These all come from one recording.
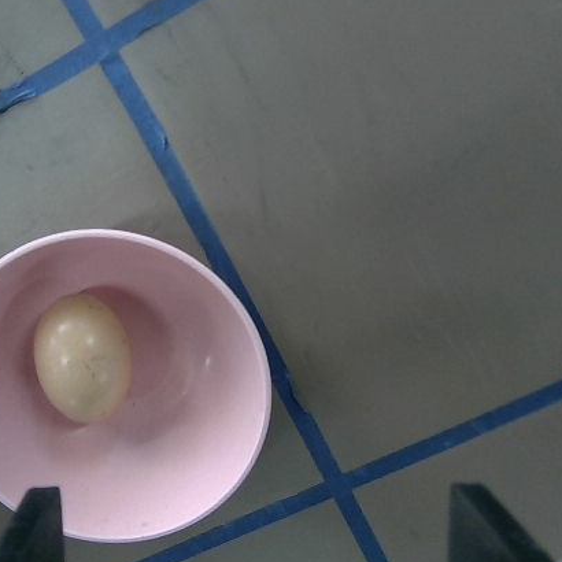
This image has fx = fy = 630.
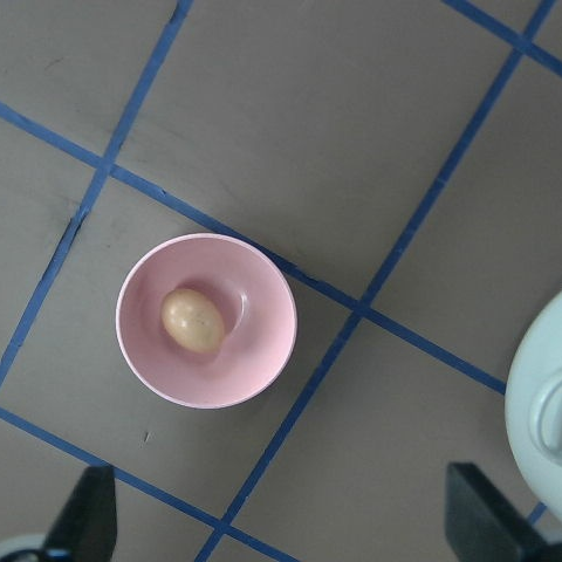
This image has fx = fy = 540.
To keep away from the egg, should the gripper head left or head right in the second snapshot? right
